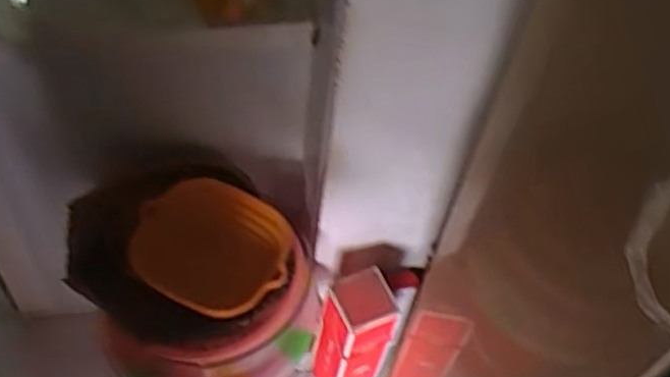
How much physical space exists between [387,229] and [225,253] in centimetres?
34.1

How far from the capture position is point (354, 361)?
49.09 inches

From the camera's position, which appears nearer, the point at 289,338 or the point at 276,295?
the point at 276,295

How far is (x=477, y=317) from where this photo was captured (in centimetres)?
129.5

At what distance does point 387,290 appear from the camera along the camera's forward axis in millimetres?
1178

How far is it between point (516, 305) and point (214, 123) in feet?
1.970

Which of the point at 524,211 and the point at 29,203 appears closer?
the point at 29,203

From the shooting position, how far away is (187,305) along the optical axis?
99.0 cm

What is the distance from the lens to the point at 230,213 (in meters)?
1.074

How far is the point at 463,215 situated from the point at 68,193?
0.648 m

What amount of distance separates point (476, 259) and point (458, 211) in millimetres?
95

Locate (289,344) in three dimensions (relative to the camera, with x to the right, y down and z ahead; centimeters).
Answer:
(-7.4, 25.6, 120.1)

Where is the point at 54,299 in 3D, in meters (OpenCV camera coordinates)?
(-0.500, 0.197, 1.308)

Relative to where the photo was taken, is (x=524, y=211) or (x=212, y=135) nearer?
(x=212, y=135)

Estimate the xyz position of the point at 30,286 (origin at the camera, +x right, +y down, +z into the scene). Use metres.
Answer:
(-0.533, 0.172, 1.282)

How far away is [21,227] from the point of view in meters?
1.163

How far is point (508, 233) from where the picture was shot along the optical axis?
1.264 m

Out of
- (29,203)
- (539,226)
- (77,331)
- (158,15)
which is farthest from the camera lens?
(77,331)

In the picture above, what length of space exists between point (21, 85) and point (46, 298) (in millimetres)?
515

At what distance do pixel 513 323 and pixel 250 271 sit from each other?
50.5cm

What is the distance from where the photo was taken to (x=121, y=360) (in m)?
1.121

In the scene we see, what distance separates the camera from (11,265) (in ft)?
4.067

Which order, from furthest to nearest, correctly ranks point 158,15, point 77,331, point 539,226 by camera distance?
point 77,331, point 539,226, point 158,15
